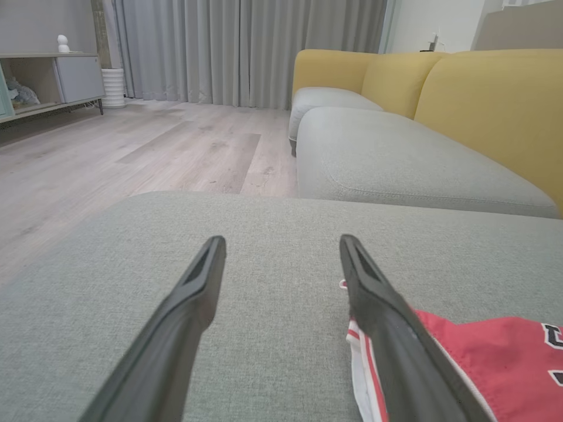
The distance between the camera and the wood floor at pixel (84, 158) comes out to 1.60 m.
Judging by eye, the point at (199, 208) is 0.40 m from the camera.
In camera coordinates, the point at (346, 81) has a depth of 2.74 m.
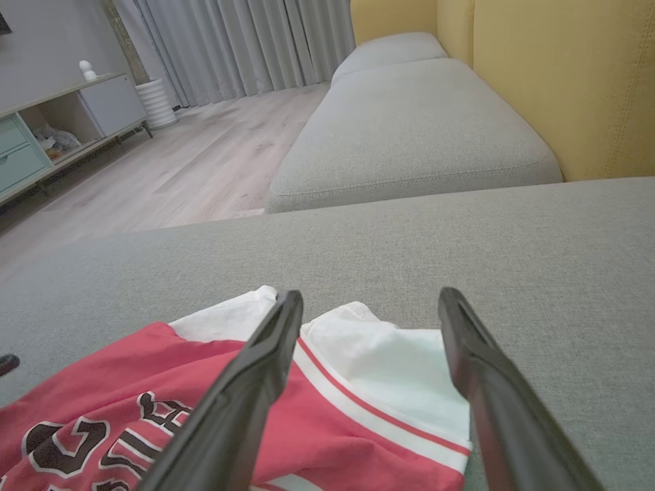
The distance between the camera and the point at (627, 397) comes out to 0.17 m.
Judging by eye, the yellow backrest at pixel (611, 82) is 0.45 m from the camera.
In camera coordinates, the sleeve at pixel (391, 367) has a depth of 0.21 m.
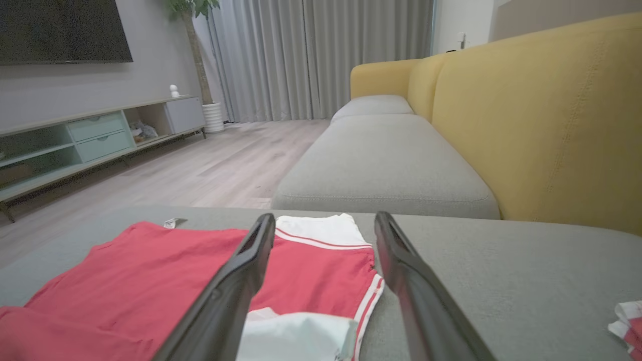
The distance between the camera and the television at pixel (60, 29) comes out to 1.68 m.
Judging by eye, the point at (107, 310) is 0.27 m from the camera.
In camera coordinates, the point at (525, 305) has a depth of 0.24 m.
